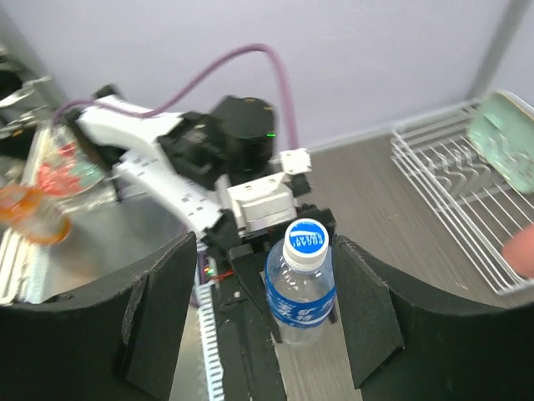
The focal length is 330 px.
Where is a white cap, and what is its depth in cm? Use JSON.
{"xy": [304, 250], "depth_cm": 21.1}
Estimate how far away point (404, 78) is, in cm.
83.2
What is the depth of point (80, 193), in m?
0.83
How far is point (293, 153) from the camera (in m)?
0.26
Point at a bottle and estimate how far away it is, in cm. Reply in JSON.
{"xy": [28, 210], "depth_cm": 68.2}
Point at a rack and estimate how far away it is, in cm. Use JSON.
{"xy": [470, 196], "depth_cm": 71.2}
